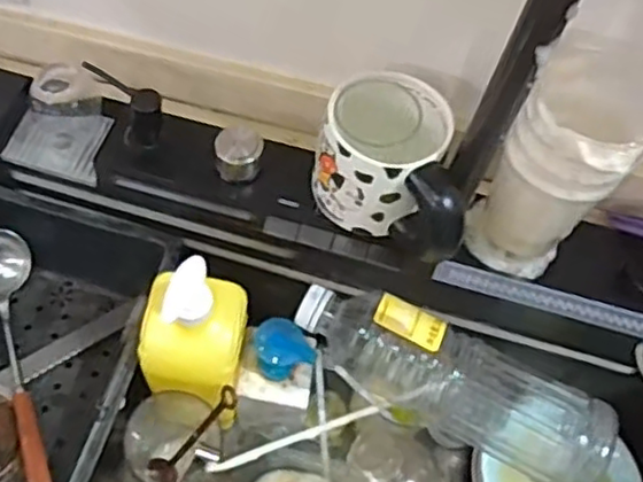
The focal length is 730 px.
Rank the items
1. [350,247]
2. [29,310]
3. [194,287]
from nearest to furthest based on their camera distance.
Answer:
[194,287]
[350,247]
[29,310]

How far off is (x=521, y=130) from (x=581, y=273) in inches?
8.42

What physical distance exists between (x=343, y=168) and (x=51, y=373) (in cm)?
33.4

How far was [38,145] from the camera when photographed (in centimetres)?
65.3

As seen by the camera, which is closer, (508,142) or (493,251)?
(508,142)

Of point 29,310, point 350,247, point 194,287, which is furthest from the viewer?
point 29,310

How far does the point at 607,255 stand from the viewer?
26.42 inches

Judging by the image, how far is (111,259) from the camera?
69.2cm

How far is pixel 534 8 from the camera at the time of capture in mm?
442

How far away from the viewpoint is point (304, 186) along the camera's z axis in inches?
25.32

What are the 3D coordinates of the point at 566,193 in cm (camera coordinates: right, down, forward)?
(16.2, -3.4, 51.9)

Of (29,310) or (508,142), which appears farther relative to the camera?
(29,310)

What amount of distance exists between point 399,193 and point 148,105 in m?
0.218

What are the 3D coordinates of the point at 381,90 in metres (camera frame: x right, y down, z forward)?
(0.044, -0.117, 0.564)

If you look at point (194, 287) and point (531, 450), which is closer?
point (194, 287)

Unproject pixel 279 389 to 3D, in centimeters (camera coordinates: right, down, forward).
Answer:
(-4.1, 13.0, 66.5)

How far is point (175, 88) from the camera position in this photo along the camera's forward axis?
2.285 feet

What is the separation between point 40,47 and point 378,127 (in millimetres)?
348

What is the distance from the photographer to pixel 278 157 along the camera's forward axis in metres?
0.635

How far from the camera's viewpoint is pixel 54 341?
674mm

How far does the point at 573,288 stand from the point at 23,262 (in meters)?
0.523

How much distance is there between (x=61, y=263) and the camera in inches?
28.23

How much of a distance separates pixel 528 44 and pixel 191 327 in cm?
31.8
